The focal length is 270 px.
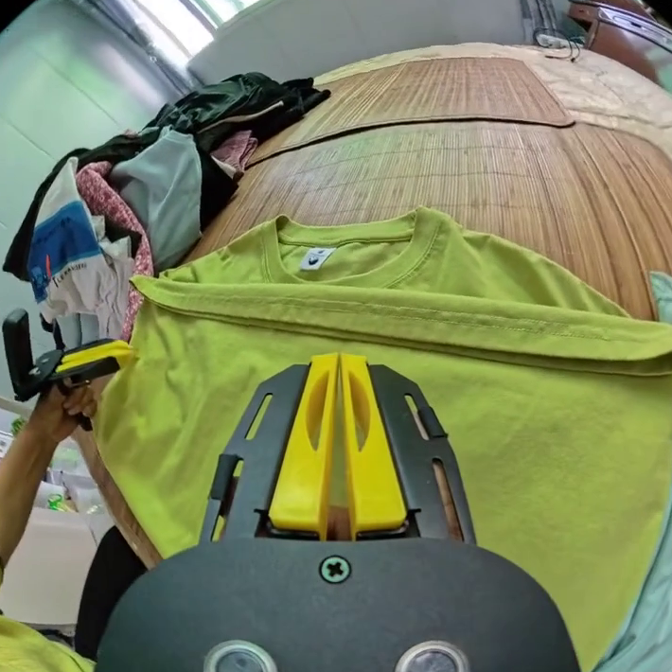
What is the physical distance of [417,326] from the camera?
0.711 ft

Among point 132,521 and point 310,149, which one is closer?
point 132,521

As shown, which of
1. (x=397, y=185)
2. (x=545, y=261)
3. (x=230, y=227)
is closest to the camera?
(x=545, y=261)

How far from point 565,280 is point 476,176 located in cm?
18.8

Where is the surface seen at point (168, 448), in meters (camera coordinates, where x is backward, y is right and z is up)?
(-0.293, -0.228, -0.144)

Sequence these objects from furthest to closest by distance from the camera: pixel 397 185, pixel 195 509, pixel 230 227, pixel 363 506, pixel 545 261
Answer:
pixel 230 227 → pixel 397 185 → pixel 195 509 → pixel 545 261 → pixel 363 506

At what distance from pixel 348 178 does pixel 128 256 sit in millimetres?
489

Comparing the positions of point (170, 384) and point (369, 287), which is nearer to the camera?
point (369, 287)

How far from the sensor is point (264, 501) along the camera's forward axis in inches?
2.32

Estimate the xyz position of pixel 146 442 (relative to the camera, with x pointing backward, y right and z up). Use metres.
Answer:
(-0.320, -0.291, -0.153)

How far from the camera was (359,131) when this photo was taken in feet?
1.483

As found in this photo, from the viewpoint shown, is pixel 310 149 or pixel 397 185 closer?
pixel 397 185

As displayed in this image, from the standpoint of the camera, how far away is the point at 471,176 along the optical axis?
0.929ft

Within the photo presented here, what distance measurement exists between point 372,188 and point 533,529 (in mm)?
410

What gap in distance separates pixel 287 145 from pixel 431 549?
0.741 meters

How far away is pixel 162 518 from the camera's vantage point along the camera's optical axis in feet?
0.804

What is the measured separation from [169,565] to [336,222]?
1.188 feet

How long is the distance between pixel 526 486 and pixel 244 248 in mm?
457

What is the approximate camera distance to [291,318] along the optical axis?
0.925ft

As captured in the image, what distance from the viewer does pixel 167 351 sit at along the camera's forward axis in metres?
0.385

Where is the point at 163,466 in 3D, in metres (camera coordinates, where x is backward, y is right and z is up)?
(-0.283, -0.236, -0.168)

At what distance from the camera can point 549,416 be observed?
0.147m

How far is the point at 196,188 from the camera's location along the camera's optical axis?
1.641 feet
